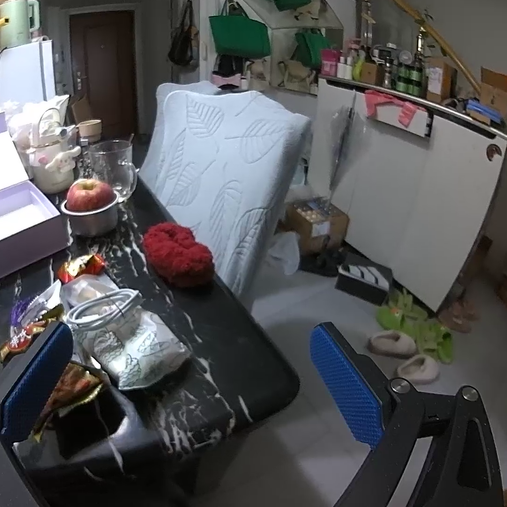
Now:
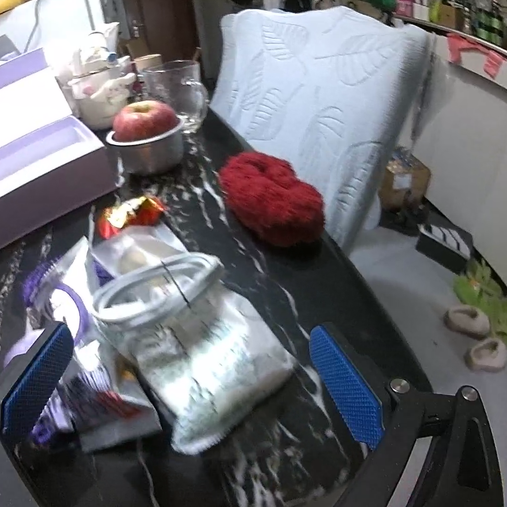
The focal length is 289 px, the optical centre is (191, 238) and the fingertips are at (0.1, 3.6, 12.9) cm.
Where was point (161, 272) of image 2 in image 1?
[106, 300]
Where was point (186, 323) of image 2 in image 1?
[122, 327]
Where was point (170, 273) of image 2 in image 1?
[111, 300]
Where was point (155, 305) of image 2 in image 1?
[104, 315]
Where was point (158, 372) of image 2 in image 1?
[108, 355]
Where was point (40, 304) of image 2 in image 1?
[27, 323]
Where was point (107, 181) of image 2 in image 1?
[61, 241]
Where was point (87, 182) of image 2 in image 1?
[46, 242]
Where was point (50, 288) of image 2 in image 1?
[35, 311]
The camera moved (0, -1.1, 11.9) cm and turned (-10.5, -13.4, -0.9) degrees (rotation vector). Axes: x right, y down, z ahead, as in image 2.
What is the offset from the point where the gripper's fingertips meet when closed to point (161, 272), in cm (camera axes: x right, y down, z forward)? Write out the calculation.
Match in image 1: (106, 300)
Lens distortion: too large to triangulate
Depth by eye ≈ 15.4 cm
Right of the camera = (x - centre x) * depth / focal length = (161 - 191) * 15.4 / 289 = -1.6 cm
Down from the camera = (y - centre y) * depth / focal length = (272 - 238) * 15.4 / 289 = 1.8 cm
Offset = (right, down, depth) - fingertips = (-1.6, 1.8, 15.4) - (0.1, 3.6, 12.9) = (-1.7, -1.8, 2.5) cm
Between the fingers? no
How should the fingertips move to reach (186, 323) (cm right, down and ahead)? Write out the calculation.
Match in image 1: (122, 327)
Lens distortion: too large to triangulate
Depth by eye ≈ 14.5 cm
Right of the camera = (x - centre x) * depth / focal length = (186 - 191) * 14.5 / 289 = -0.3 cm
Down from the camera = (y - centre y) * depth / focal length = (323 - 238) * 14.5 / 289 = 4.3 cm
Offset = (right, down, depth) - fingertips = (-0.3, 4.3, 14.5) - (0.1, 3.6, 12.9) = (-0.4, 0.7, 1.6) cm
Between the fingers? maybe
